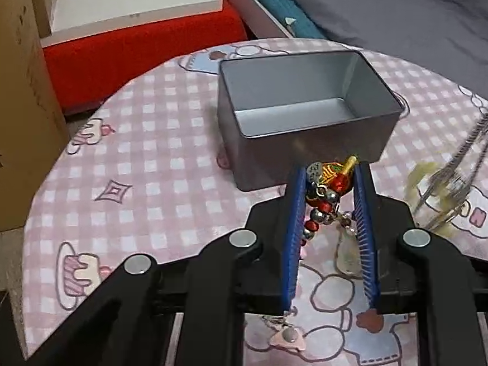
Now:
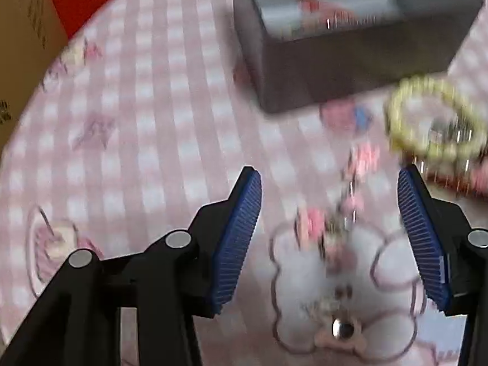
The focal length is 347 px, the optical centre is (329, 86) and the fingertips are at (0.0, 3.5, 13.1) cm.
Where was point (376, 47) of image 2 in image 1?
[323, 142]
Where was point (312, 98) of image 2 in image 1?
[273, 178]
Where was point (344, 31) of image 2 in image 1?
[299, 130]
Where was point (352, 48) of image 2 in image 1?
[305, 143]
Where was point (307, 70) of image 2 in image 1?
[270, 158]
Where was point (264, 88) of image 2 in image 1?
[239, 170]
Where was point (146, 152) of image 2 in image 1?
[153, 209]
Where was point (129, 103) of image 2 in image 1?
[138, 172]
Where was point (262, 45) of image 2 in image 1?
[238, 138]
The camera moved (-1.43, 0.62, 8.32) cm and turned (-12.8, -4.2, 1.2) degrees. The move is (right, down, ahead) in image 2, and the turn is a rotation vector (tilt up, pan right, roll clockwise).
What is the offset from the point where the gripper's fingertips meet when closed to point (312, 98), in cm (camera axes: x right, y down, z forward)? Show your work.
In image 1: (273, 178)
Lens distortion: too large to triangulate
Estimated depth ≈ 20.2 cm
Right of the camera = (x - centre x) · depth / focal length = (312 - 329) · 20.2 / 347 = -1.0 cm
Down from the camera = (y - centre y) · depth / focal length = (98 - 86) · 20.2 / 347 = 0.7 cm
From the fingertips = (right, down, depth) - fingertips = (-1.0, 0.7, 20.2) - (0.0, 3.5, 13.1) = (-1.0, -2.8, 7.1) cm
Would closing now pinch that exact spot? no
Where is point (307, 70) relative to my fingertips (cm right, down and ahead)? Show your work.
In image 1: (270, 158)
Lens distortion: too large to triangulate
Estimated depth ≈ 17.8 cm
Right of the camera = (x - centre x) · depth / focal length = (307 - 329) · 17.8 / 347 = -1.1 cm
Down from the camera = (y - centre y) · depth / focal length = (70 - 86) · 17.8 / 347 = -0.8 cm
From the fingertips = (right, down, depth) - fingertips = (-1.1, -0.8, 17.8) - (0.0, 3.5, 13.1) = (-1.1, -4.3, 4.7) cm
Would closing now pinch that exact spot? no
